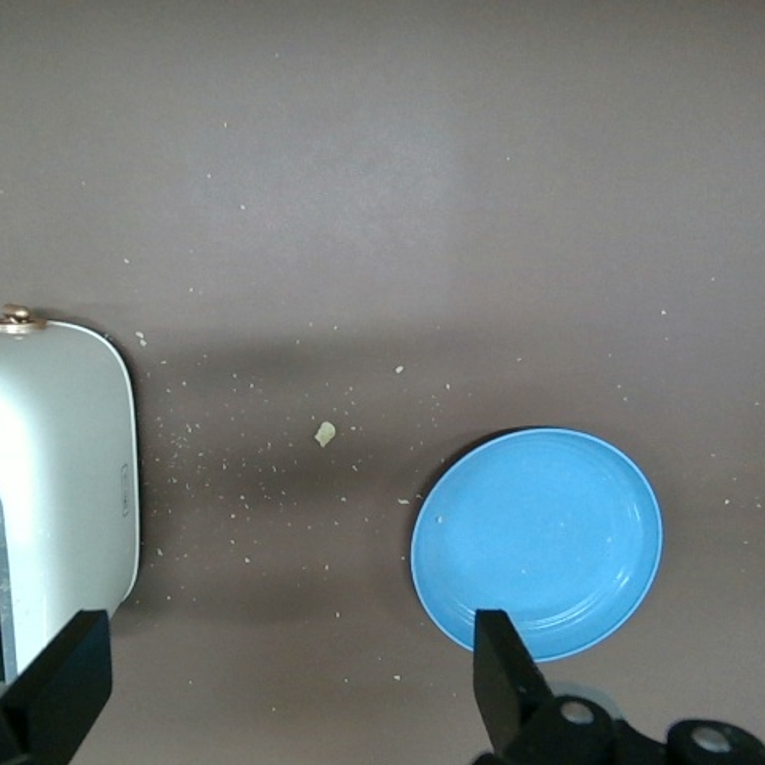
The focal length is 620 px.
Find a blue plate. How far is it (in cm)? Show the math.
Position in the image: (539, 526)
Opposite edges: (417, 520), (657, 564)
Span in pixels = √((657 - 417)² + (564 - 520)²) = 244 px
Physical span ≈ 19.5 cm
Distance = focal length · physical span / span in pixels = 620 · 19.5 / 244 = 49.5 cm
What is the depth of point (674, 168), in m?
0.44
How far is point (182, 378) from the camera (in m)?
0.47
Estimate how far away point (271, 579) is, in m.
0.50
